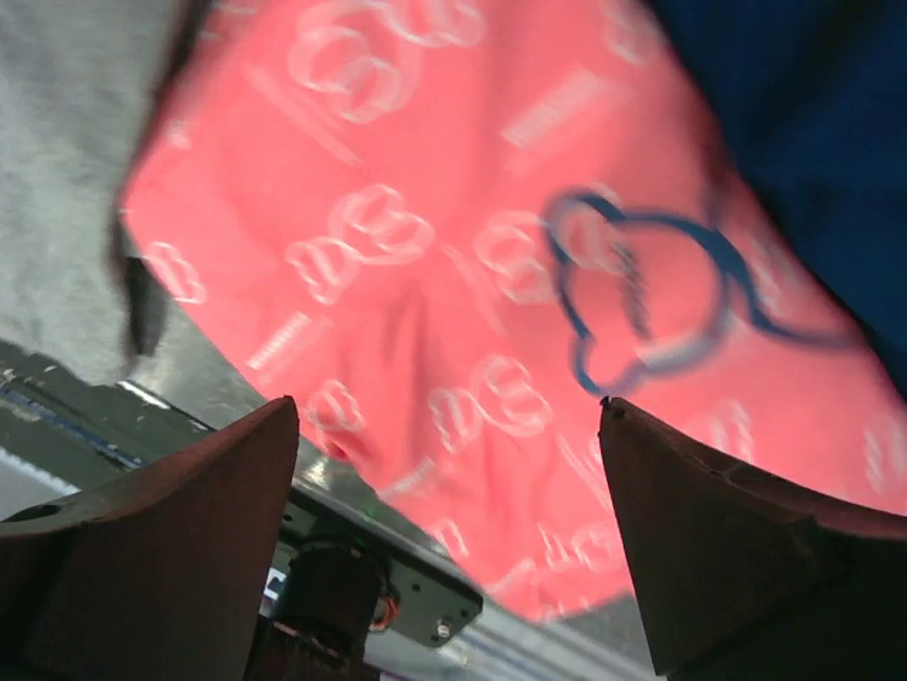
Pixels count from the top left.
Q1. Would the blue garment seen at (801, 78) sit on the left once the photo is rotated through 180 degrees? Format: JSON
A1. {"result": "yes"}

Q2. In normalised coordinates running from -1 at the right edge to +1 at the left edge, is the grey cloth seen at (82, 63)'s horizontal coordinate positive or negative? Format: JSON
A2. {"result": "positive"}

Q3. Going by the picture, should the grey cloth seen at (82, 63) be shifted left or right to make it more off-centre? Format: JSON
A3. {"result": "left"}

